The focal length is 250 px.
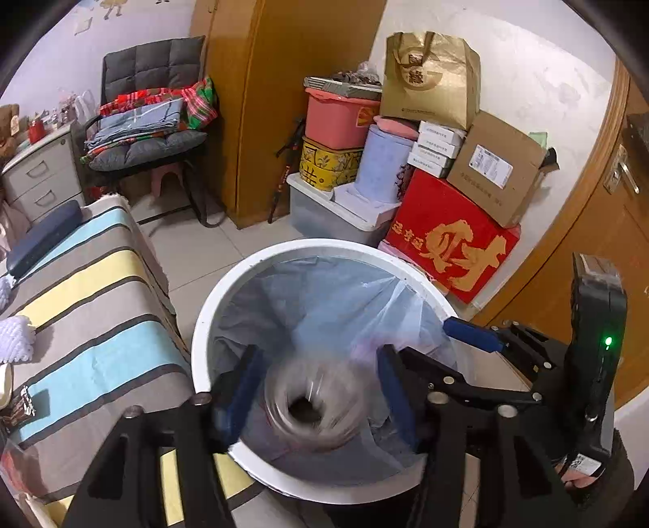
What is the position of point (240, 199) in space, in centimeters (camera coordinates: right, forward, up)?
(-31.6, 89.5, 32.7)

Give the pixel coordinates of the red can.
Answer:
(310, 410)

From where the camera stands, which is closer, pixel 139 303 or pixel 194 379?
pixel 194 379

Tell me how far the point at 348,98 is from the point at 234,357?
76.1 cm

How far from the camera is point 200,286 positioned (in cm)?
79.2

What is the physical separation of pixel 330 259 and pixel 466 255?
610mm

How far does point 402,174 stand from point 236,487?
85.5 cm

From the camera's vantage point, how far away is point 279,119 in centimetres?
73.1

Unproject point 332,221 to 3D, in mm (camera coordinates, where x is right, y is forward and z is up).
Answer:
(36, 894, 227)

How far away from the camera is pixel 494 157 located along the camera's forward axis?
18.89 inches

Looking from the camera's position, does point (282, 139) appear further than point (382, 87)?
Yes

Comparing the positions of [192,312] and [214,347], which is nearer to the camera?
[214,347]

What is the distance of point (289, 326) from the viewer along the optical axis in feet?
0.96

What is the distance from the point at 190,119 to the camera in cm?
59.7

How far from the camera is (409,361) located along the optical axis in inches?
6.17

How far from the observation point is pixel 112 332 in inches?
5.71

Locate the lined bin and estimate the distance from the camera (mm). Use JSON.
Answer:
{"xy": [203, 313], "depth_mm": 172}

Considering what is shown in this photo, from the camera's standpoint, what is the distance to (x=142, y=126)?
1.647 feet

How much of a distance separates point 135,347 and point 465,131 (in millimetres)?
812
